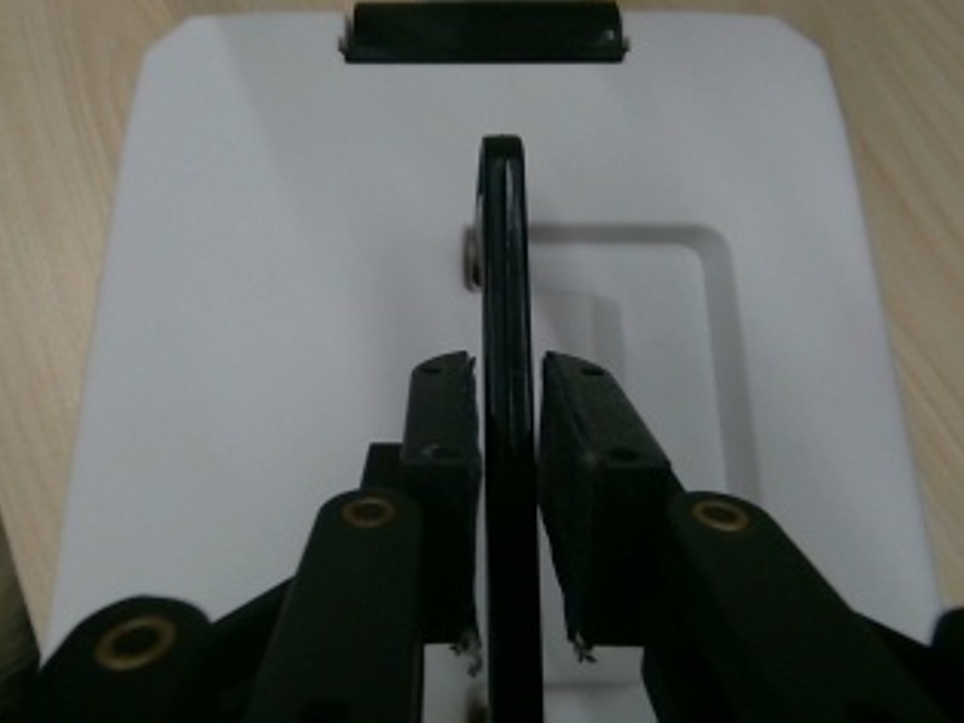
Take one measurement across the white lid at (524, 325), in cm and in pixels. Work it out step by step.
Real size ≈ 17.5 cm
Endpoints: (96, 333), (883, 319)
Apparent size = √((883 - 96)² + (333 - 319)²) = 787 px
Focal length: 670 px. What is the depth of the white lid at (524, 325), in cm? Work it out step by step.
Distance = focal length × real size / apparent size = 670 × 17.5 / 787 = 14.9 cm
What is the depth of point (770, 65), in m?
0.163
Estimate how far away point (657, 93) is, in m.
0.161
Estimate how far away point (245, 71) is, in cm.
16.1
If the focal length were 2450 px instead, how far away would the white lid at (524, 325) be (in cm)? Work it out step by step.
Distance = focal length × real size / apparent size = 2450 × 17.5 / 787 = 54.5 cm
